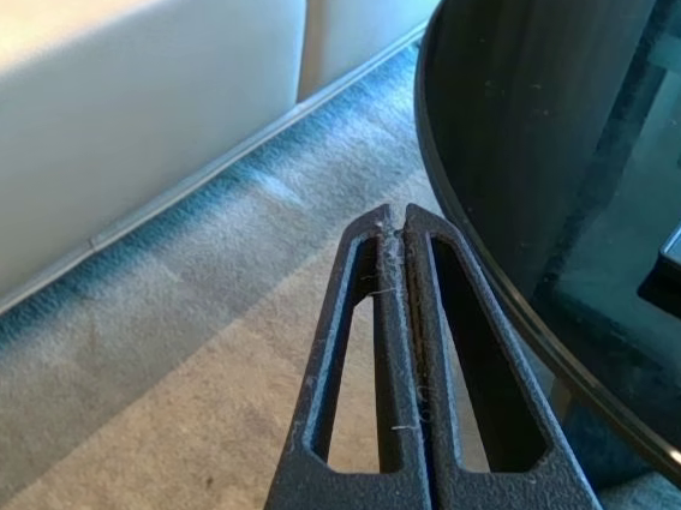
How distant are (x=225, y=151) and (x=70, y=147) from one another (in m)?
0.287

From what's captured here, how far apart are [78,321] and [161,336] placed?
0.109 metres

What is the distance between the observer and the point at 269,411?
3.090ft

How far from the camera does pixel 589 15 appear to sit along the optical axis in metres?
0.768

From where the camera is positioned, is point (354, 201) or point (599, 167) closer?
point (599, 167)

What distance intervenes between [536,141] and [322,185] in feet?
2.090

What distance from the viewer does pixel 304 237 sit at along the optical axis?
3.779 feet

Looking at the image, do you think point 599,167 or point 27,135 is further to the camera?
point 27,135

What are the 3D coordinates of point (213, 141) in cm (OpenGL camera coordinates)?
(-16.2, 14.3, -101.0)

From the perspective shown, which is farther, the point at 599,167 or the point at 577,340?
the point at 599,167

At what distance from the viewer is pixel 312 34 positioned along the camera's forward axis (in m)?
1.067

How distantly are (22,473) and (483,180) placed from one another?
602 millimetres

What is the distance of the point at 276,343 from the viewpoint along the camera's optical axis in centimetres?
101.7

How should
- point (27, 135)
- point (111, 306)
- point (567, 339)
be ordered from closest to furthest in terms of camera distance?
point (567, 339) < point (27, 135) < point (111, 306)

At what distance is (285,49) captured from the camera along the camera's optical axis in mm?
1036

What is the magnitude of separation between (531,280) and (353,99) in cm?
92.6

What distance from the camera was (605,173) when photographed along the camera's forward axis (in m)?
0.599

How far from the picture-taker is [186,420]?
3.023 feet

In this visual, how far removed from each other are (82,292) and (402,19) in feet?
2.074

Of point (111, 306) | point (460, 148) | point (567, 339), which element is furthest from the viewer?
point (111, 306)

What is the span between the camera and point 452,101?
25.46 inches

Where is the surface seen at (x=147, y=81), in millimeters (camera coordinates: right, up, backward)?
(-205, 183, -840)

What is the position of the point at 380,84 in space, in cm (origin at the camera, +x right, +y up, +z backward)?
(6.9, 30.1, -141.7)
